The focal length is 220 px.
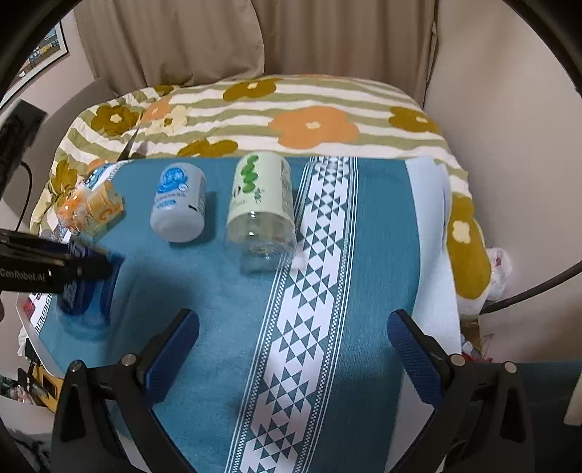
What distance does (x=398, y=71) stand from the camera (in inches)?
33.52

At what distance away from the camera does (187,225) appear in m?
0.208

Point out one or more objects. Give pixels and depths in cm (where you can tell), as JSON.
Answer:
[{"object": "blue cup", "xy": [89, 291]}, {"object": "teal cloth", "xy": [226, 328], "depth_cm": 18.7}, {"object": "flowered blanket", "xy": [309, 120], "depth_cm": 65.2}]

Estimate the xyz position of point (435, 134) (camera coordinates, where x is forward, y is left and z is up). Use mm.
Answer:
(566, -485, 382)

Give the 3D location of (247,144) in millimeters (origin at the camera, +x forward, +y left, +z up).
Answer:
(618, 134, 312)

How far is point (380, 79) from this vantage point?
36.61 inches

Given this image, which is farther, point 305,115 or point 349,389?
point 305,115

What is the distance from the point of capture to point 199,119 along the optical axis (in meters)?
0.755

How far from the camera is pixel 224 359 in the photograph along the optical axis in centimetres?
17.3

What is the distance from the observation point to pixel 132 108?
0.890 meters

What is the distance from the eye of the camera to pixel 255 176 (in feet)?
0.630

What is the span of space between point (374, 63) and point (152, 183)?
126.9cm

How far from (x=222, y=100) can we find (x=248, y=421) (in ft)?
3.507

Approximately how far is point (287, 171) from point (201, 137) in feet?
2.124

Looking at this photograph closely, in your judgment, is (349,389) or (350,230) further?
(350,230)

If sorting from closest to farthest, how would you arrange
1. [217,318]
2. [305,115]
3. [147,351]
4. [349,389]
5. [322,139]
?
[147,351]
[349,389]
[217,318]
[322,139]
[305,115]

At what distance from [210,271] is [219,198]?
9.8 cm

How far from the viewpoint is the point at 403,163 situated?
0.278m
